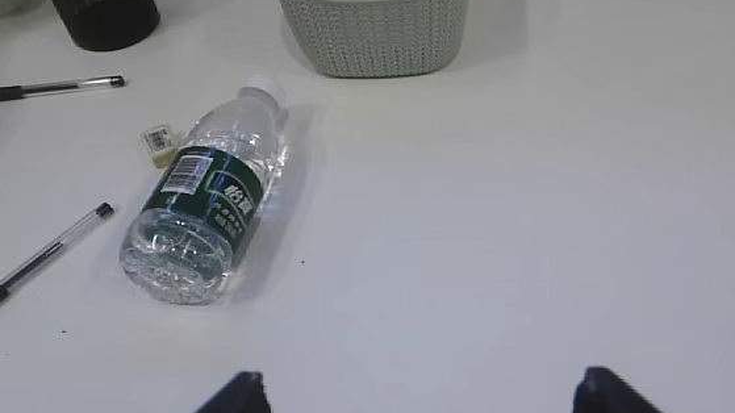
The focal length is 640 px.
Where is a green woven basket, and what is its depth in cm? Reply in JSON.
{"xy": [371, 21], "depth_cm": 47.7}
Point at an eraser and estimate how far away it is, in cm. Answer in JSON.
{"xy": [159, 141], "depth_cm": 48.1}
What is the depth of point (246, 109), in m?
0.440
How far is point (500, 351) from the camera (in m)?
0.368
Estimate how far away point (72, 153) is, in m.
0.497
